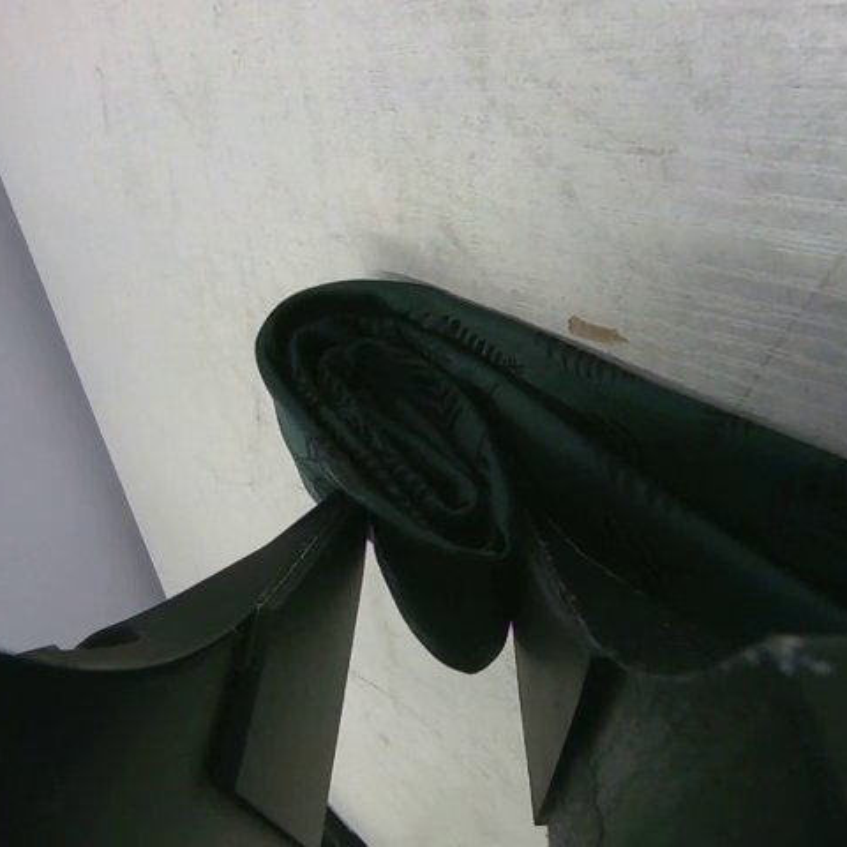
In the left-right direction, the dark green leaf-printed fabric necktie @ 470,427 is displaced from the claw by 0.8 centimeters to the right.
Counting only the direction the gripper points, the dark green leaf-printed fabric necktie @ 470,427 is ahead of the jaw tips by 0.5 centimeters.
